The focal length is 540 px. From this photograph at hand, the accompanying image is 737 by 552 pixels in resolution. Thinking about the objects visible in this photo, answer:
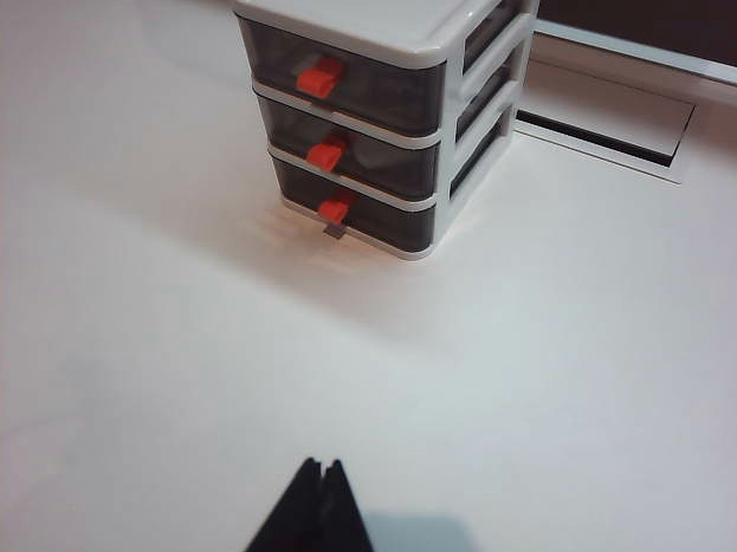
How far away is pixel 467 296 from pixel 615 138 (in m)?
0.208

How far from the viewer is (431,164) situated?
0.314 m

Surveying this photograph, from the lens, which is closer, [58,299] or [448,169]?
[448,169]

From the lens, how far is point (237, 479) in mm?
290

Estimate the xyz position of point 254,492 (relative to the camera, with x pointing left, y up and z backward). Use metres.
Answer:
(0.060, -0.114, -0.285)

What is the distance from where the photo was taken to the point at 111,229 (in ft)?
1.334

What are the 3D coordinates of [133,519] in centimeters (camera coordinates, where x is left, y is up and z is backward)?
(12.1, -12.5, -28.0)

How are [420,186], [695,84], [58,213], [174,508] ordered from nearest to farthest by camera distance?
1. [174,508]
2. [420,186]
3. [58,213]
4. [695,84]

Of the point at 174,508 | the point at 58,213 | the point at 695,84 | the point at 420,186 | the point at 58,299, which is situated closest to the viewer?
the point at 174,508

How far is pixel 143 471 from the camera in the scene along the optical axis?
0.295 meters

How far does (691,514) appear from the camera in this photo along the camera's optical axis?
0.268 m

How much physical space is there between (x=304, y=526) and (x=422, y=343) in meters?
0.257

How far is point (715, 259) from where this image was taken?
36.4cm

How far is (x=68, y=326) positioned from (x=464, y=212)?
28.4cm

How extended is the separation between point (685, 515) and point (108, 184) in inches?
17.68

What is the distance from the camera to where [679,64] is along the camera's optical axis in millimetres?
493

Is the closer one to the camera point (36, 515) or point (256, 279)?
point (36, 515)

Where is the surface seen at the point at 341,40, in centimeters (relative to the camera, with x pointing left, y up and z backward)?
(1.4, 11.8, -27.0)

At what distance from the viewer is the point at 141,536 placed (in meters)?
0.275

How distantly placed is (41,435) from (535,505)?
0.274 metres

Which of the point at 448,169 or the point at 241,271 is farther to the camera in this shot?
the point at 241,271

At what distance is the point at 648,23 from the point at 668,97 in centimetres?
6.8

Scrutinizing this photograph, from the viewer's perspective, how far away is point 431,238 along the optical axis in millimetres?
365
